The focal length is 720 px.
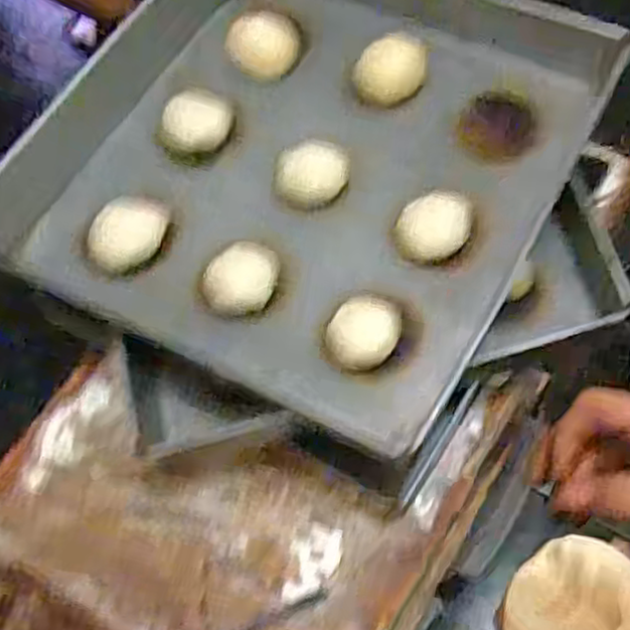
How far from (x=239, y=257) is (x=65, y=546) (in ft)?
1.009

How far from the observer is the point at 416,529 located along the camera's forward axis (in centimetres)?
62.7

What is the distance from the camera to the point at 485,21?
2.253 ft

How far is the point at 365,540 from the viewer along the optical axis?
62.9 centimetres

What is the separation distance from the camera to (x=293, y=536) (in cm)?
64.2

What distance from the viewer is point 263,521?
654mm

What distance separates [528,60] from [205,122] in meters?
0.304

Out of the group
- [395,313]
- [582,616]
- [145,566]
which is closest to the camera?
[582,616]

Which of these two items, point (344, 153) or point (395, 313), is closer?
point (395, 313)

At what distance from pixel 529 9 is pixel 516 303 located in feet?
0.876

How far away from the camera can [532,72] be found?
68.1cm

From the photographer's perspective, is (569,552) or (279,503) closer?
(569,552)

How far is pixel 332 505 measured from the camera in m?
0.648

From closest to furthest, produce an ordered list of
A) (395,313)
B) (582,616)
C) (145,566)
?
1. (582,616)
2. (395,313)
3. (145,566)

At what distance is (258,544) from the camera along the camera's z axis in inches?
25.29

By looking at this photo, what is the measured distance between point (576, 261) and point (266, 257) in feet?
0.851

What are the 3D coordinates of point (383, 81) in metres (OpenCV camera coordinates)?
(0.067, -0.213, 0.691)

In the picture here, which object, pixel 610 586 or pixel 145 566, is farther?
pixel 145 566

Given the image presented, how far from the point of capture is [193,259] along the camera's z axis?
643 mm

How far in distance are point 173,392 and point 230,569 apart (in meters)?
0.169

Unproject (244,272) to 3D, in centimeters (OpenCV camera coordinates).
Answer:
(-5.5, -3.2, 60.8)

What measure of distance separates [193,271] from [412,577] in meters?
0.325

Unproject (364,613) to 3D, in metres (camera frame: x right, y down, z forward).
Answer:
(0.043, 0.258, 0.599)
